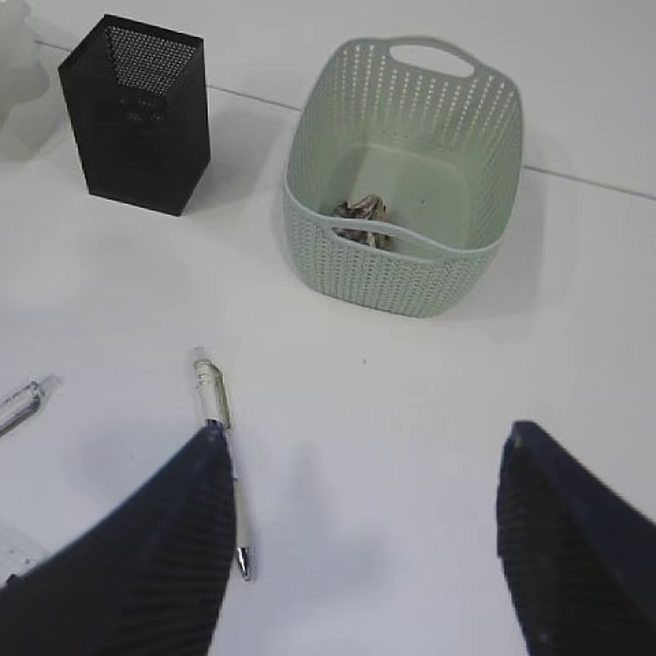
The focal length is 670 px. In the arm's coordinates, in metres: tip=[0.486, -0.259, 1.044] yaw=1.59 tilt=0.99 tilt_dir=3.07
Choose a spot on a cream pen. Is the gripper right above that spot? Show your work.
Cream pen: pixel (213, 394)
Spot straight below the gripper: (285, 625)
Gap right in the picture ≈ -0.050 m
Gap up in the picture ≈ 0.130 m
Picture right, in the arm's axes = (cos(yaw), sin(yaw)) = (cos(1.59), sin(1.59)) = (-0.019, 1.000)
Picture up, in the arm's axes = (-sin(yaw), cos(yaw)) = (-1.000, -0.019)
Move = gap right × picture right + gap up × picture up = -0.050 × (-0.019, 1.000) + 0.130 × (-1.000, -0.019) = (-0.129, -0.052) m
New position = tip + move = (0.486, -0.259) + (-0.129, -0.052) = (0.357, -0.311) m
Length of the move = √((-0.129)² + (-0.052)²) = 0.139 m
Lined up (within 0.02 m)? 0.139 ≥ 0.02, so no
